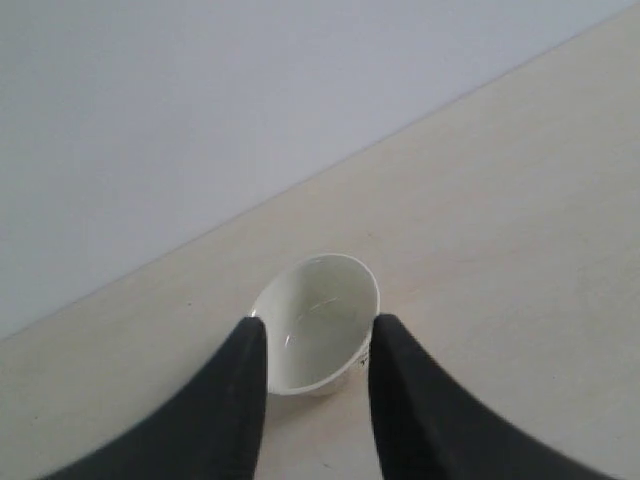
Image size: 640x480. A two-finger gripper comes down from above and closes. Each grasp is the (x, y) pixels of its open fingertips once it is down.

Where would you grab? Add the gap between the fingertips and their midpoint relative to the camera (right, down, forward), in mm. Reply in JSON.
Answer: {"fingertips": [[331, 371], [354, 424]], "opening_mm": 50, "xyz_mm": [17, 131, 367]}

